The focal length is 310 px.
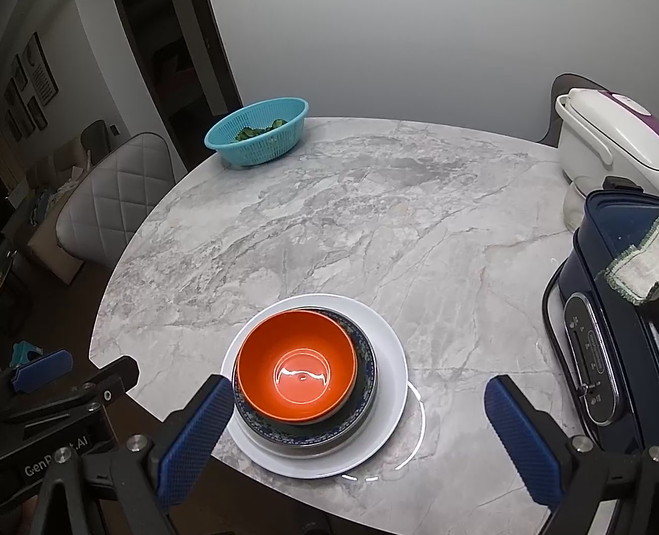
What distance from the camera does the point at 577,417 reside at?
0.24 metres

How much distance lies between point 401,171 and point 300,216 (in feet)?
0.70

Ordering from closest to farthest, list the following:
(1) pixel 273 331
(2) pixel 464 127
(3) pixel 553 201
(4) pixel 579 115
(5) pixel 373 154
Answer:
1. (1) pixel 273 331
2. (4) pixel 579 115
3. (3) pixel 553 201
4. (5) pixel 373 154
5. (2) pixel 464 127

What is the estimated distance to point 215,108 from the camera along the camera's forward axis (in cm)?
265.3

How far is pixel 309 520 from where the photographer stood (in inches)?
31.92

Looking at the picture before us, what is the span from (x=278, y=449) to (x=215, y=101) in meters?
3.09

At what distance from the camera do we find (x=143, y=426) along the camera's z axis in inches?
45.88

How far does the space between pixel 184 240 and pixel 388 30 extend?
3.058 ft

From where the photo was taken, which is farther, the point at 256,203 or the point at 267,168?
the point at 267,168

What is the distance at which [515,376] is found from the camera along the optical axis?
0.29 meters

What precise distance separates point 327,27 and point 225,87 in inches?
76.09

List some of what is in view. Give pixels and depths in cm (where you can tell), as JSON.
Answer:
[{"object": "round marble table", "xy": [383, 222], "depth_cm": 48.8}, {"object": "teal basket", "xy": [258, 130]}, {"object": "dark blue patterned bowl", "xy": [365, 384], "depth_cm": 27.1}, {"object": "orange bowl", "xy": [296, 367], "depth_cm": 29.7}]

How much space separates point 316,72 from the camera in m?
1.05

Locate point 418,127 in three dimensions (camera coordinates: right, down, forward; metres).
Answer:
(0.211, -0.345, 0.686)

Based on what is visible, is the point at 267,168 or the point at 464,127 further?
the point at 464,127

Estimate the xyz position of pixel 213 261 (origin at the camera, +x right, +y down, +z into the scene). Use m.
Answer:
(-0.200, -0.012, 0.510)

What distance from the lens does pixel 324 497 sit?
260mm

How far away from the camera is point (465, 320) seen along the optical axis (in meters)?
0.35
